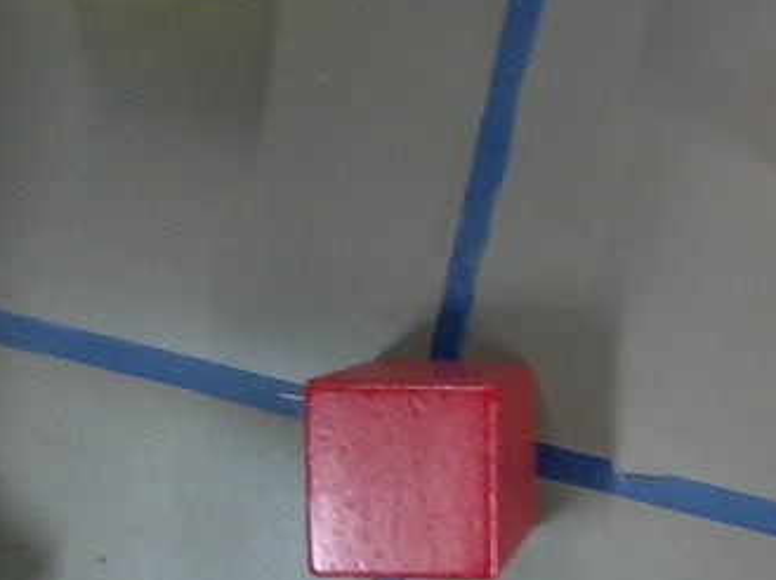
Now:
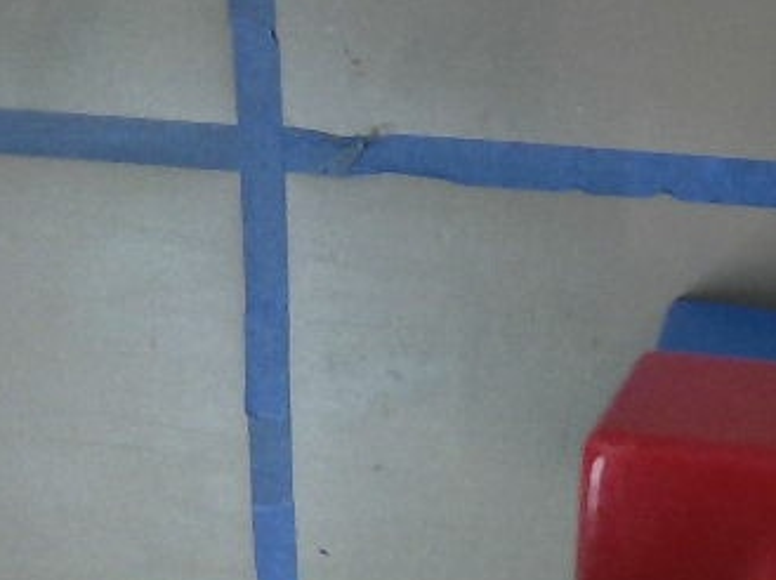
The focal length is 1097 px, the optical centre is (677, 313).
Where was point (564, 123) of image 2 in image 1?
out of view
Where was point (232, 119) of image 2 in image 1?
out of view
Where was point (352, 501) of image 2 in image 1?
out of view
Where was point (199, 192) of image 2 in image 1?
out of view
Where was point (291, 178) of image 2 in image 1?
out of view
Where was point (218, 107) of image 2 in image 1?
out of view
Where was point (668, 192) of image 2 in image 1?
out of view
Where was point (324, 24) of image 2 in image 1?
out of view
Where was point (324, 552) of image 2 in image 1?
out of view
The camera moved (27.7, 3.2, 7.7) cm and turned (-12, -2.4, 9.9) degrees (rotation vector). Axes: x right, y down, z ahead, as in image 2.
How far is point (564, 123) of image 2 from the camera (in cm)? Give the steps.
Same point in image 1: out of view, so can't triangulate
Depth ≈ 23.0 cm
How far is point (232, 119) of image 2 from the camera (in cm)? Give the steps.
Same point in image 1: out of view, so can't triangulate
Depth ≈ 23.4 cm
